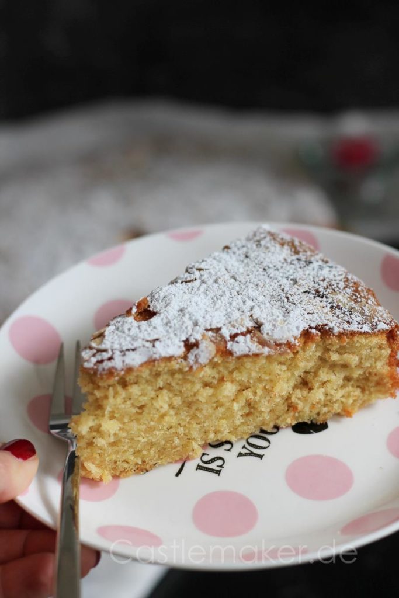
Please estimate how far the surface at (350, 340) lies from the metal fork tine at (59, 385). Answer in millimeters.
118
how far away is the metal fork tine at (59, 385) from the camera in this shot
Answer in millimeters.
361
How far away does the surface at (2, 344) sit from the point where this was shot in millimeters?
373
